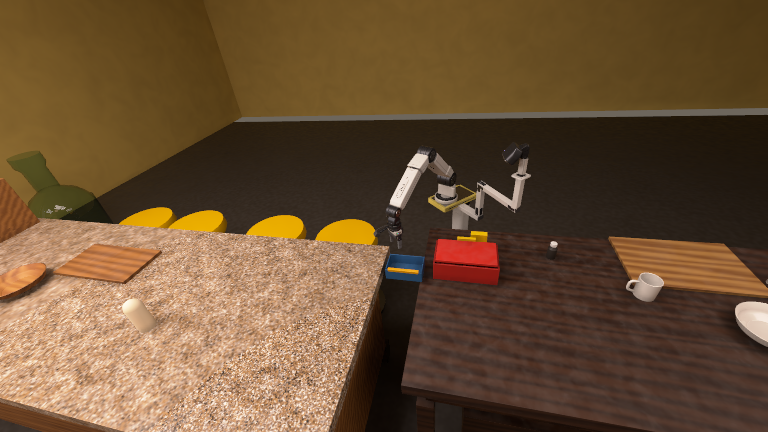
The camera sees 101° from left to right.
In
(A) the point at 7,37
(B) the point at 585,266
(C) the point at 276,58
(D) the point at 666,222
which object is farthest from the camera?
(C) the point at 276,58

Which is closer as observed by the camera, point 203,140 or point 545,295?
point 545,295

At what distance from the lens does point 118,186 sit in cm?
496.8

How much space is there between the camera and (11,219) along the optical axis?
2135 millimetres

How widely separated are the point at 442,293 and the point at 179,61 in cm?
681.5

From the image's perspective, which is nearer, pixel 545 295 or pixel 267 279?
pixel 545 295

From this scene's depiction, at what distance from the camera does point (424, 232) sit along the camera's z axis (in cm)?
334.2

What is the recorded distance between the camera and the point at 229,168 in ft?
16.973

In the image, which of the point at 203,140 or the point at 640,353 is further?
the point at 203,140

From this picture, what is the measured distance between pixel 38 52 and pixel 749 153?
9.097m

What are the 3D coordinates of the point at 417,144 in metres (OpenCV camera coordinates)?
(0.558, -1.192, 5.323)

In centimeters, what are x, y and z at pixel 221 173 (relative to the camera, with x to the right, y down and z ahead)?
(-256.3, -67.0, 503.7)

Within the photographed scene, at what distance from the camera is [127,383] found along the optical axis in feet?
3.920

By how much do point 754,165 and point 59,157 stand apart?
8.806 meters

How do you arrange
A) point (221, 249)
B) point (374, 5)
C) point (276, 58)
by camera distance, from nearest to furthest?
point (221, 249) < point (374, 5) < point (276, 58)

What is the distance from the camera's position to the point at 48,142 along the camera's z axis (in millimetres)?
4119

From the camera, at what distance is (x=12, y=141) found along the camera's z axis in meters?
3.791

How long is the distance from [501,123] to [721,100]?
11.825 feet

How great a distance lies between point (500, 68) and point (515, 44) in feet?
1.417

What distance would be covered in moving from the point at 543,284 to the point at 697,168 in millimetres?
4062

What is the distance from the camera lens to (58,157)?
4.230 meters

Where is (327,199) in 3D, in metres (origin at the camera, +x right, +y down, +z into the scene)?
(-0.722, -0.211, 4.080)

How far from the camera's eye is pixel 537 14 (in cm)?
529.6
